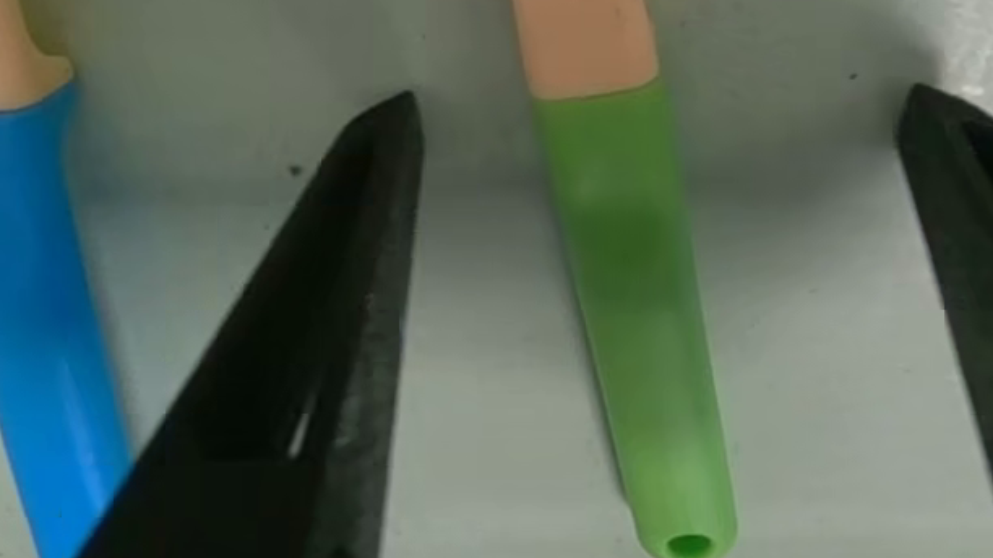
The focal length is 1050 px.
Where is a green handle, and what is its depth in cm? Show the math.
Pixel: (630, 313)
Opposite edges: (586, 339), (704, 316)
Apparent size = √((704 - 586)² + (339 - 316)²) = 120 px
Physical size ≈ 1.4 cm
Depth = focal length · physical size / apparent size = 1050 · 1.4 / 120 = 12.2 cm
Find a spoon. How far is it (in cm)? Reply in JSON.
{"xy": [4, 279], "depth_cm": 11.4}
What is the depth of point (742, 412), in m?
0.138
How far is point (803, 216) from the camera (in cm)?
12.3
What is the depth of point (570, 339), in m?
0.133
